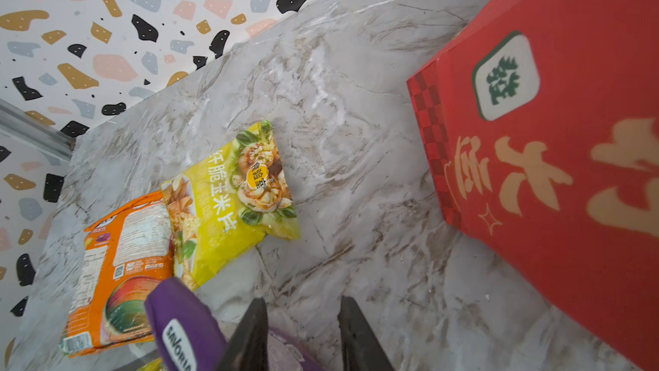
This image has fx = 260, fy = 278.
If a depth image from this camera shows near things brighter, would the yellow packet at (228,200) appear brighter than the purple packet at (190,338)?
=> No.
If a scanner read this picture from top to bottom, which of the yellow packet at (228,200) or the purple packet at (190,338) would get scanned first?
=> The yellow packet.
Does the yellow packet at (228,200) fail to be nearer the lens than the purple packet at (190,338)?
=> Yes.
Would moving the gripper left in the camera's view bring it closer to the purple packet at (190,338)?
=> Yes.
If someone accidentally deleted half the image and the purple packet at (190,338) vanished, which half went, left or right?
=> Left.
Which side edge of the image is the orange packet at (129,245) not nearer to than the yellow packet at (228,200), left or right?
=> Right.
